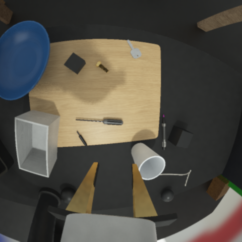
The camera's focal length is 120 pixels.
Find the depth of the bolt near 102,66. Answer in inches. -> It's roughly 10.4 inches from the lens.
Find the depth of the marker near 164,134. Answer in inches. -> It's roughly 13.7 inches from the lens.
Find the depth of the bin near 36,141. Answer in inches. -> It's roughly 11.1 inches from the lens.
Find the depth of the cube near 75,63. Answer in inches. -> It's roughly 9.0 inches from the lens.
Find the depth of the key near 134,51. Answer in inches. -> It's roughly 10.8 inches from the lens.
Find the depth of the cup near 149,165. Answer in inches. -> It's roughly 12.4 inches from the lens.
